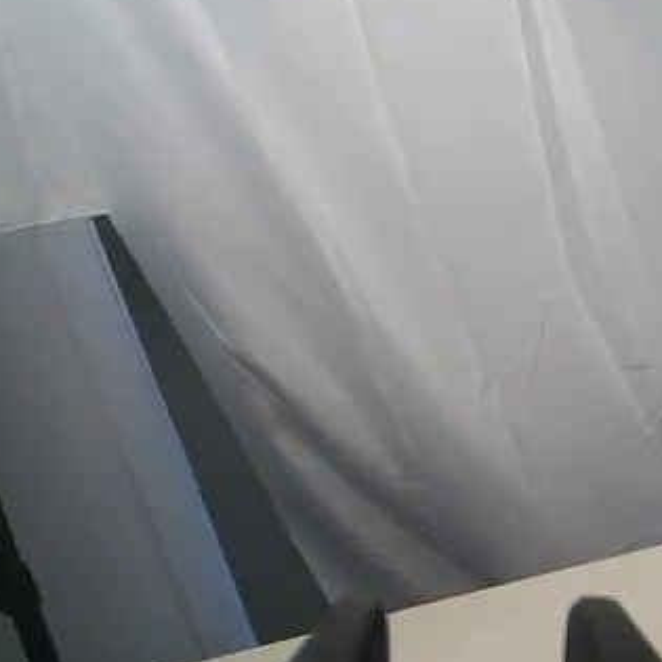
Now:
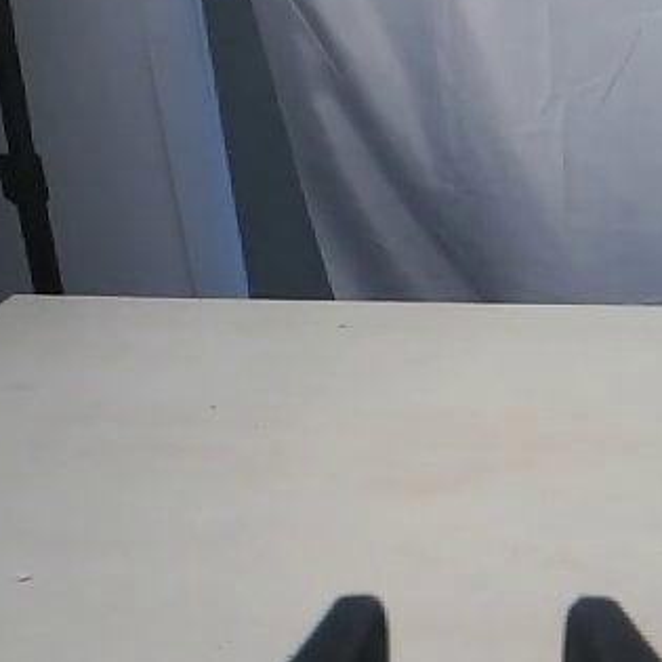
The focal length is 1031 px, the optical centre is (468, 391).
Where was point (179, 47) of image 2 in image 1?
[144, 426]
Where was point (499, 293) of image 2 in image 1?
[490, 568]
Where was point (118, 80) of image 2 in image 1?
[93, 470]
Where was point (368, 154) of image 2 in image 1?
[335, 475]
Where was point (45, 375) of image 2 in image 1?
out of view
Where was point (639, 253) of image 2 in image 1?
[608, 499]
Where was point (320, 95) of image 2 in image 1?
[278, 435]
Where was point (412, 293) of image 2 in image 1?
[411, 591]
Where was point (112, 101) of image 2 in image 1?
[91, 490]
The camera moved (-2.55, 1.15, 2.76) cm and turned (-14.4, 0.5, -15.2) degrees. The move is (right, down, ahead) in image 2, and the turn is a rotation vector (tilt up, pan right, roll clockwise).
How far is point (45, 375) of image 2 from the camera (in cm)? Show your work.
In image 1: out of view, so can't triangulate
Depth: about 56.8 cm
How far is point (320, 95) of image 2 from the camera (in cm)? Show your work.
In image 1: (278, 435)
Lens distortion: small
With the camera's turn undone = (278, 435) rotated by (14.4, -0.5, 15.2) degrees = (293, 121)
Shift in x = 293 - 320 = -27 px
Pixels from centre = 293 - 468 = -175 px
Depth = (focal length * move right - pixels from centre * move ahead) / shift = (1031 * (-2.55) - (-175) * 2.76) / (-27) = (-2629.05 - (-483)) / (-27) = -2146.05 / (-27) = 79.5 cm
